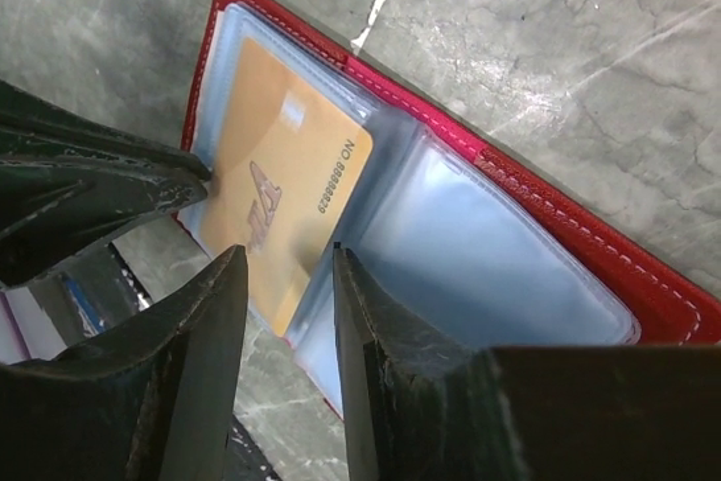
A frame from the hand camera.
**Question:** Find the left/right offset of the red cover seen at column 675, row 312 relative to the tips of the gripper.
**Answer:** 7.9 centimetres to the right to line up with the red cover.

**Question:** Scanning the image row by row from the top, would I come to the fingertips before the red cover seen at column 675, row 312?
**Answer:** Yes.

